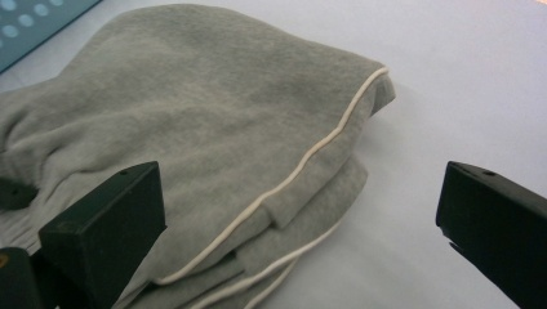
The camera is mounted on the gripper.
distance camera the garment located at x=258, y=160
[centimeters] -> 14.7 cm
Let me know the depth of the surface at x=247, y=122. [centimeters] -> 16.0 cm
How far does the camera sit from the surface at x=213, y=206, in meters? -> 0.135 m
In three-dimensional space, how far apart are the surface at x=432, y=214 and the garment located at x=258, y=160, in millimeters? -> 102 mm
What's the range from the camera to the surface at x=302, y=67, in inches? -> 6.1 in
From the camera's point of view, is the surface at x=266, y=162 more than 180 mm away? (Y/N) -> N
